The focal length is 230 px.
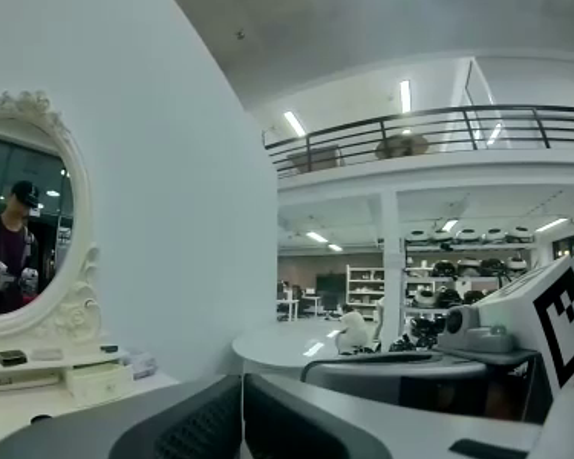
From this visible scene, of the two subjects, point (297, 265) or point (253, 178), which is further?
point (297, 265)

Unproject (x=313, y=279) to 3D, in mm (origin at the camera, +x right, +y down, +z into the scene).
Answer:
(612, 1127, 5272)

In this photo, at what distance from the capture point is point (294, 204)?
4.126m

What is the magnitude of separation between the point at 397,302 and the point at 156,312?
324.4cm

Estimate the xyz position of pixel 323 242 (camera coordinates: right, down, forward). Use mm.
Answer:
(804, 276, 5114)

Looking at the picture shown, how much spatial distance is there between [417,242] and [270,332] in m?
2.810

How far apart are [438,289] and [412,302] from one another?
439 millimetres

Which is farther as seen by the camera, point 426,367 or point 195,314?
point 195,314

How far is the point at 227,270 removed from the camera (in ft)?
4.257

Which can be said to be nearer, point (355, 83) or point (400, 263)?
point (400, 263)

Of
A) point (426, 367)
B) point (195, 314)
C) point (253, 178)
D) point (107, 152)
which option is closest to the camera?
point (426, 367)

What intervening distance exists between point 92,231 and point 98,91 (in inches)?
20.97

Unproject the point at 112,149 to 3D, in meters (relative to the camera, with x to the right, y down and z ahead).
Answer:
(-0.613, -0.316, 0.688)

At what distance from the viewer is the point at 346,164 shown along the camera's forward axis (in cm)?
413.0

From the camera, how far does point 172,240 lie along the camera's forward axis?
3.064 ft

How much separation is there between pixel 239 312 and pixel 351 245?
4.089 metres

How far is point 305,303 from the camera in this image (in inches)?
203.59

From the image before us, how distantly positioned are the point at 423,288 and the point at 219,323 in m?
3.359

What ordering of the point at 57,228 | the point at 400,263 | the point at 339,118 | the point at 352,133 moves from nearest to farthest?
the point at 57,228 → the point at 400,263 → the point at 352,133 → the point at 339,118

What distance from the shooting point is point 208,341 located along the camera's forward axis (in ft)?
3.516

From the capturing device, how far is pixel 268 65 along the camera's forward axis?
4.399m

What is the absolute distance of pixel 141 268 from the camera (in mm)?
770

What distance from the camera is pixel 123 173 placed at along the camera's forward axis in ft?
2.388
